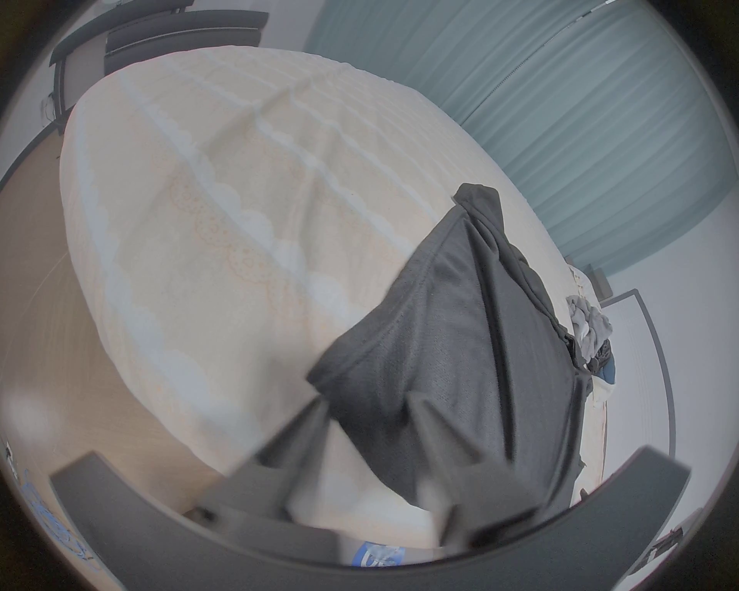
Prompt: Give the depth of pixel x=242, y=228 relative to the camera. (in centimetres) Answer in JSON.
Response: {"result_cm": 9.2}

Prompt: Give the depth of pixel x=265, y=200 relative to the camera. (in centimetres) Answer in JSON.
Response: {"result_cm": 10.4}

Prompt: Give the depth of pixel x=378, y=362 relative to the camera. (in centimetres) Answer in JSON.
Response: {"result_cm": 9.5}

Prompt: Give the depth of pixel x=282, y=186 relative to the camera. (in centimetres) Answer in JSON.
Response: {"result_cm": 11.3}

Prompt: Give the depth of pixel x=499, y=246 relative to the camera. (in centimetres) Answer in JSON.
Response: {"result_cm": 22.0}

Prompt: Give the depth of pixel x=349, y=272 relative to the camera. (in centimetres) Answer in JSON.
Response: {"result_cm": 11.3}

